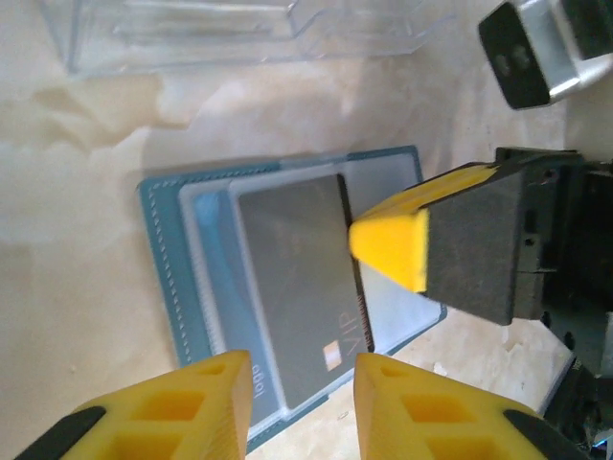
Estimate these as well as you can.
* **distance from camera to the grey VIP card at x=307, y=280:** 16 centimeters.
* **real length of the grey VIP card at x=307, y=280:** 8 centimeters.
